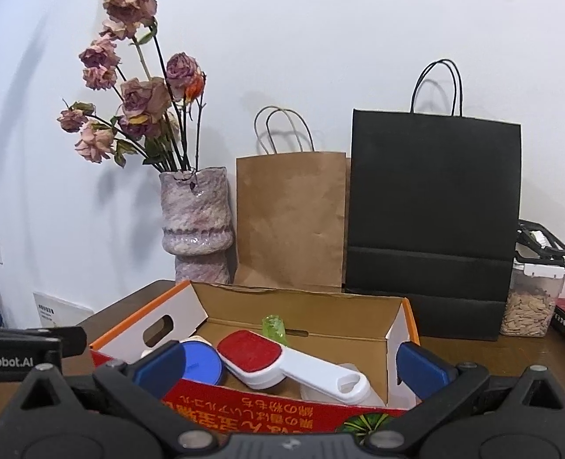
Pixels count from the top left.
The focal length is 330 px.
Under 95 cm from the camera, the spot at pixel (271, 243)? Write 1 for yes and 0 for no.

1

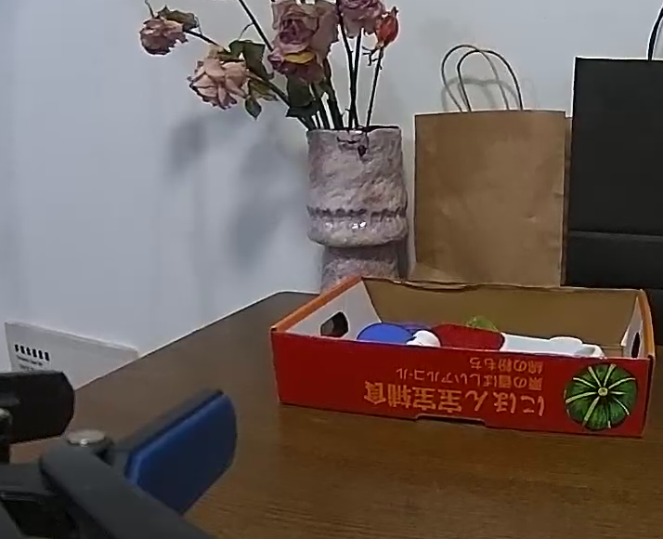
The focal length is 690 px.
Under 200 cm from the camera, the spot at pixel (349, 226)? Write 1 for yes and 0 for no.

1

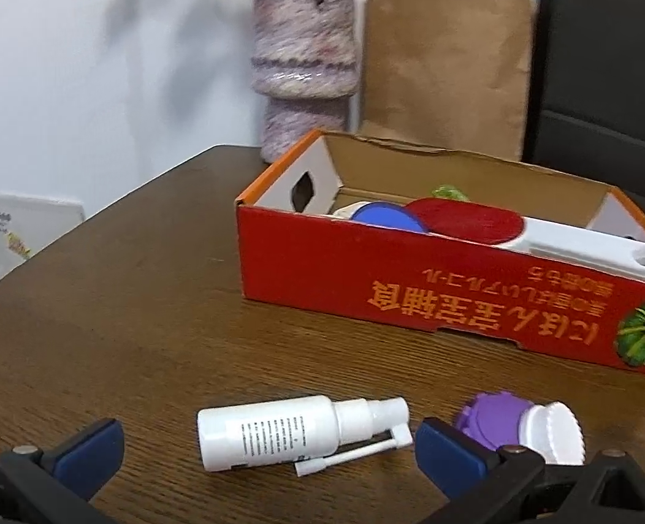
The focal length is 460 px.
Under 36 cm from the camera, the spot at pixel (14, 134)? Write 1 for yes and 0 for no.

0

